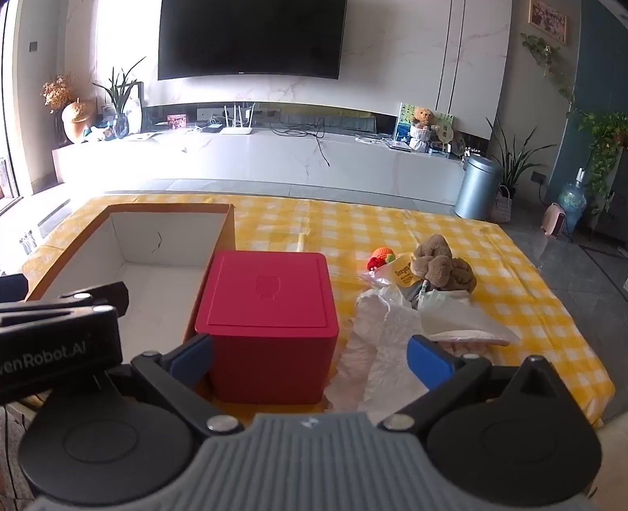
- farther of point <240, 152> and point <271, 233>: Point <240, 152>
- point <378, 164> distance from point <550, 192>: 1.72 m
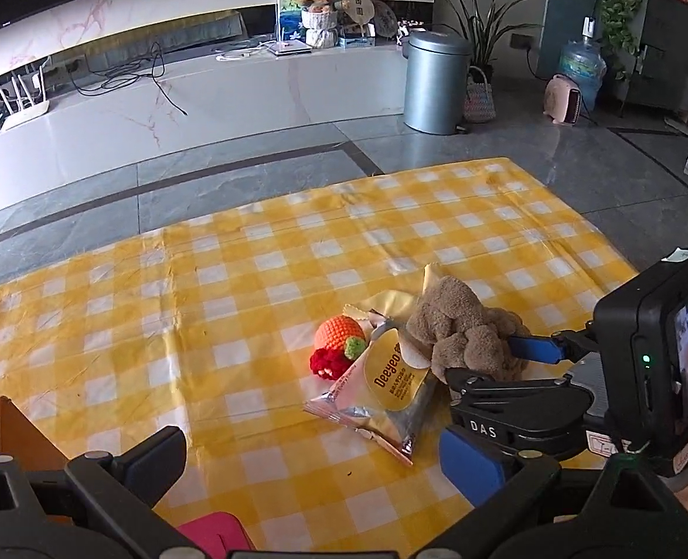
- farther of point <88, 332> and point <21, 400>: Point <88, 332>
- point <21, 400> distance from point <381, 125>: 1.65 m
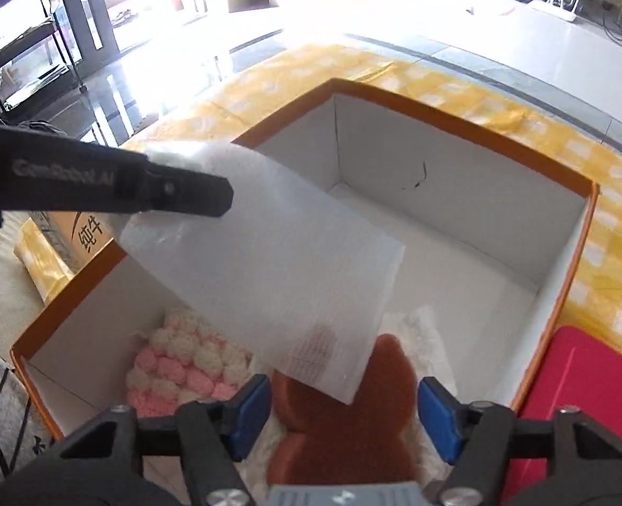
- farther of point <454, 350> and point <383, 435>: Point <454, 350>
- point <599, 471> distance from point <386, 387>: 0.15 m
